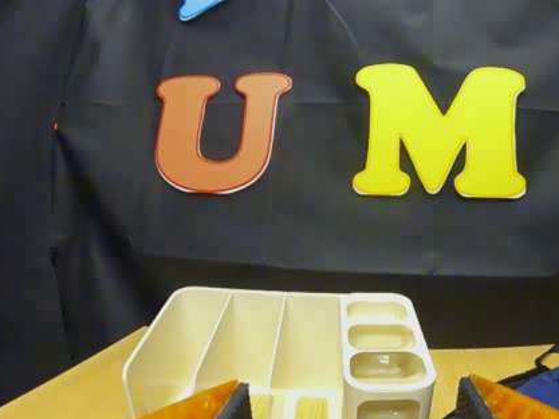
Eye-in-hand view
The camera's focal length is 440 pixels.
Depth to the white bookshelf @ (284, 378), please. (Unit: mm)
about 608 mm
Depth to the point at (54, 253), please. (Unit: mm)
about 919 mm
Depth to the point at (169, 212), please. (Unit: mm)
about 890 mm
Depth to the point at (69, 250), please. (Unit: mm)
about 929 mm
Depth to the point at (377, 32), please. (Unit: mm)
about 802 mm
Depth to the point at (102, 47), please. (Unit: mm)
about 923 mm
